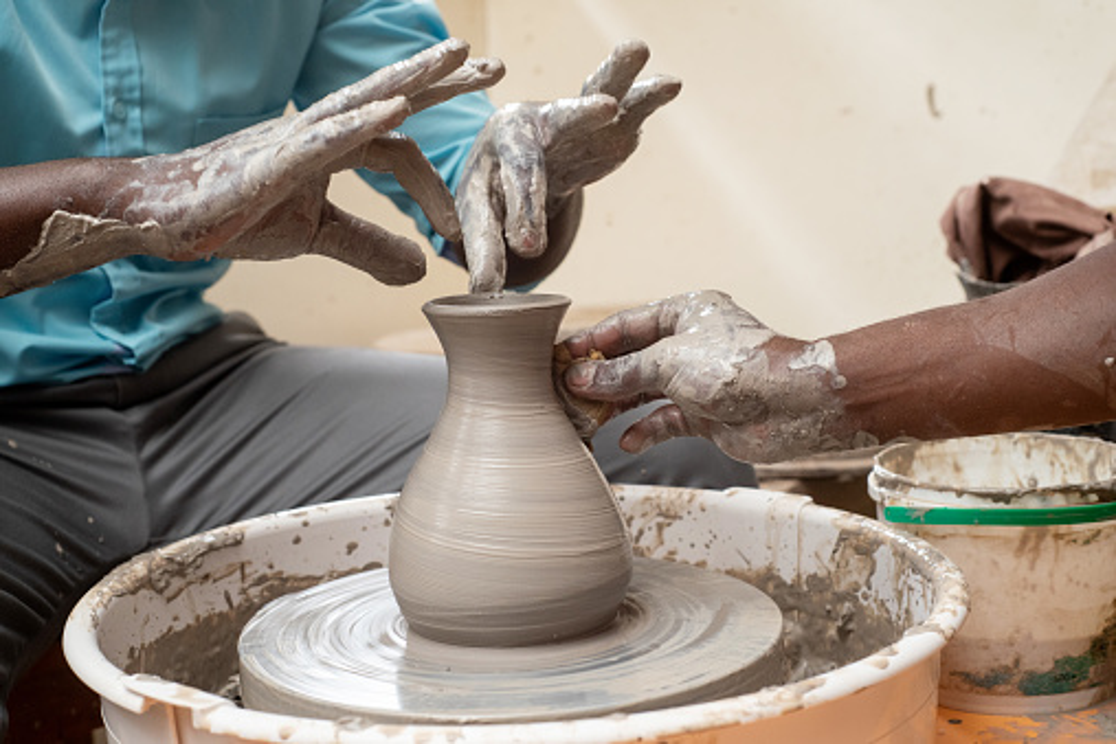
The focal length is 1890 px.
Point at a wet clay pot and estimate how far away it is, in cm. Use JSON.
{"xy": [504, 492], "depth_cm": 105.7}
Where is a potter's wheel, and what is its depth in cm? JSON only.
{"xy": [508, 681], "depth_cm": 101.6}
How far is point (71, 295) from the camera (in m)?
1.364
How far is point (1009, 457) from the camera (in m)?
1.422
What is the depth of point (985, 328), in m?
1.055
